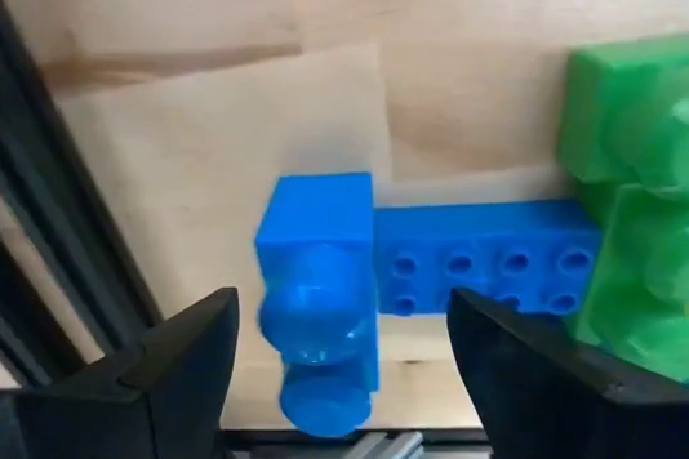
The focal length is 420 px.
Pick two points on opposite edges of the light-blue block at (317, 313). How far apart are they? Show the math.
True size ~ 7.7 cm
Edge pixels: (313, 176), (321, 435)
Apparent size = sqrt((321 - 313)**2 + (435 - 176)**2) = 259 px
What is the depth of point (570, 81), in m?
0.111
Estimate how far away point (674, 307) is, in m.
0.110
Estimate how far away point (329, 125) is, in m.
0.129
